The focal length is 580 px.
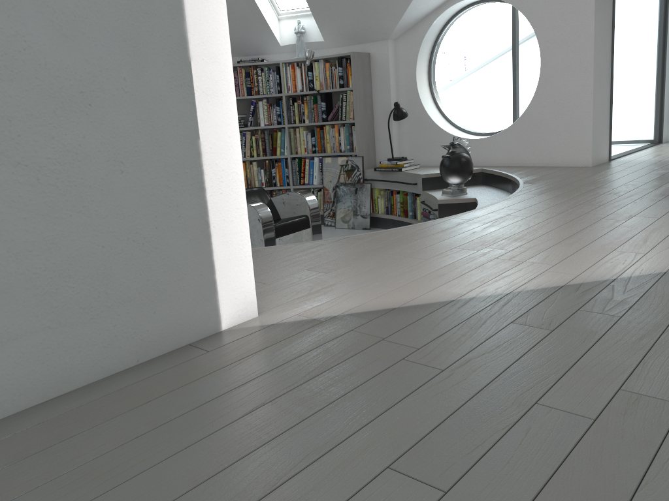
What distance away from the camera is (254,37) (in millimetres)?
7070

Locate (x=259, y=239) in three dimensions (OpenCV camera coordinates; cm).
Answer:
(-66, 5, 508)

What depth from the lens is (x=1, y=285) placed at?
4.62 feet

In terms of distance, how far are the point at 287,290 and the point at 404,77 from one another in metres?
5.05

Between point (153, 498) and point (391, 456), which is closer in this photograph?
point (153, 498)

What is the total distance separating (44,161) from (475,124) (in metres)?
25.8

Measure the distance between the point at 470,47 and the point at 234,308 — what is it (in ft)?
120

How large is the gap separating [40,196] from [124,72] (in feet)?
1.35

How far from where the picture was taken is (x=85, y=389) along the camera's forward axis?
156cm

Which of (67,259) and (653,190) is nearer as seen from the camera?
(67,259)

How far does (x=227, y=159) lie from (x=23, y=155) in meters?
0.62

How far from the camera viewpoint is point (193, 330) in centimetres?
184

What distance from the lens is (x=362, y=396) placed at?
1.42m

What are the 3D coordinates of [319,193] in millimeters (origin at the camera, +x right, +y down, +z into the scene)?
(-193, -501, 7289)

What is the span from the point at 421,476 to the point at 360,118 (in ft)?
19.9

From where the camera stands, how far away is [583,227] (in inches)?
120

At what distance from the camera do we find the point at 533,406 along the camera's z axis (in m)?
1.31

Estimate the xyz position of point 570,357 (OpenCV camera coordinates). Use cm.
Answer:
(63, 33, 155)

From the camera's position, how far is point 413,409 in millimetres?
1336

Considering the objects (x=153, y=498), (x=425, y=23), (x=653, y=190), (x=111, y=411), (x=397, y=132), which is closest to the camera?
(x=153, y=498)

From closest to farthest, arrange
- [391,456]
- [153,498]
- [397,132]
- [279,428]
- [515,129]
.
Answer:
[153,498] < [391,456] < [279,428] < [515,129] < [397,132]

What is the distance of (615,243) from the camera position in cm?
268

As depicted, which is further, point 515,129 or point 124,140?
point 515,129
